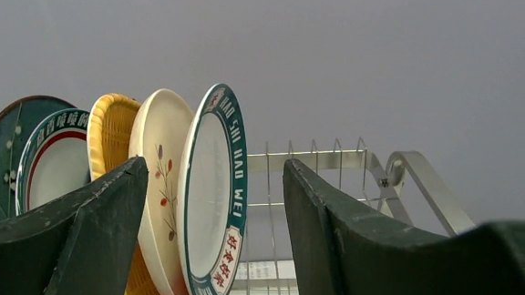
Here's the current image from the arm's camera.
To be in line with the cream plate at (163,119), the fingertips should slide five centimetres left.
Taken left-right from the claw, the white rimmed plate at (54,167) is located fifteen centimetres left.
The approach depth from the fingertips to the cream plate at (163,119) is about twelve centimetres.
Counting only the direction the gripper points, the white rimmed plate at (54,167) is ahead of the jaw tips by nine centimetres.
